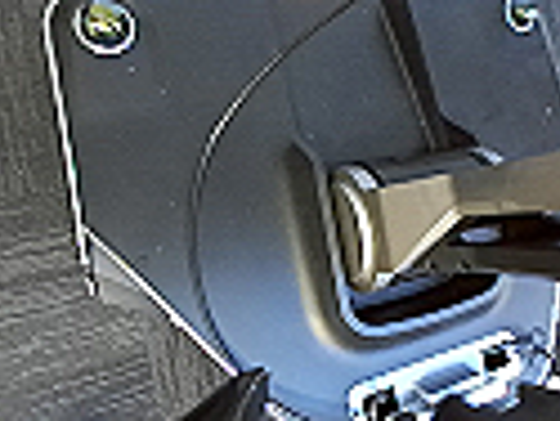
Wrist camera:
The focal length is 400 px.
Operator: In this image, is the spot at x=123, y=176 over 90 cm away from the camera?
Robot: no
Operator: In this image, is the spot at x=423, y=320 over 74 cm away from the camera?
Robot: no
Operator: In this image, is the spot at x=262, y=275 over 20 cm away from the camera?
Robot: yes
Operator: In this image, is the spot at x=526, y=311 over 27 cm away from the camera?
Robot: yes
Operator: In this image, is the spot at x=159, y=248 over 20 cm away from the camera?
Robot: yes
